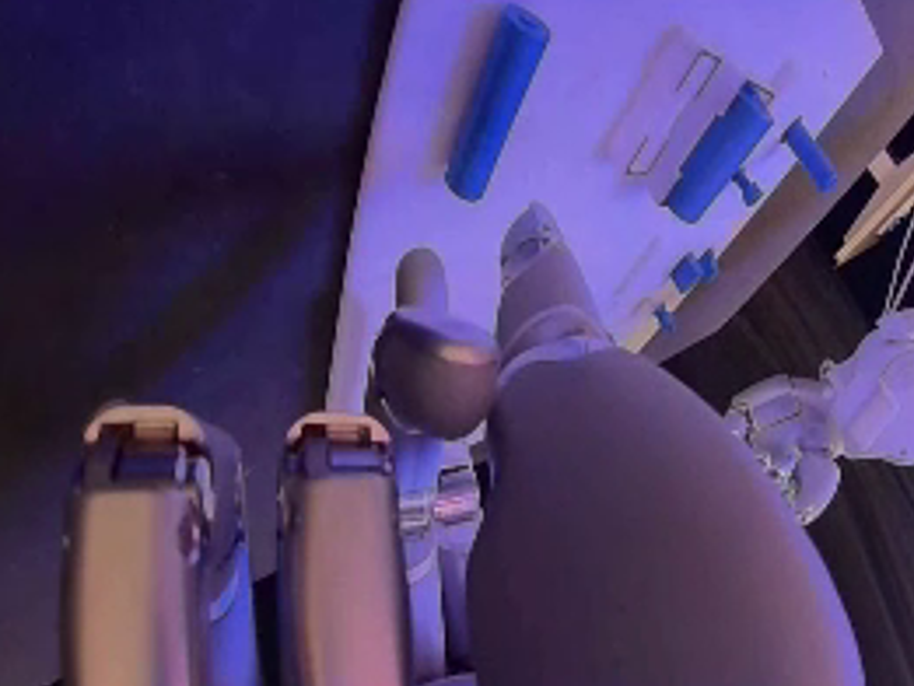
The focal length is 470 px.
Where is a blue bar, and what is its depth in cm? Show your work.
Position in the image: (520, 43)
Edges: (458, 193), (530, 15)
Apparent size = √((530 − 458)² + (193 − 15)²) = 192 px
Real size ≈ 4.8 cm
Distance = focal length × real size / apparent size = 470 × 4.8 / 192 = 11.8 cm
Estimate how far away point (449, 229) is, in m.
0.174
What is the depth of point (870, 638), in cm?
132.2
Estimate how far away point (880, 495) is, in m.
1.646
